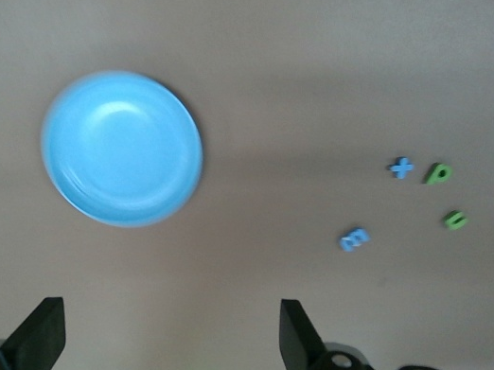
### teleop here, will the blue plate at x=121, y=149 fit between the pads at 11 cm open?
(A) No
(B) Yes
A

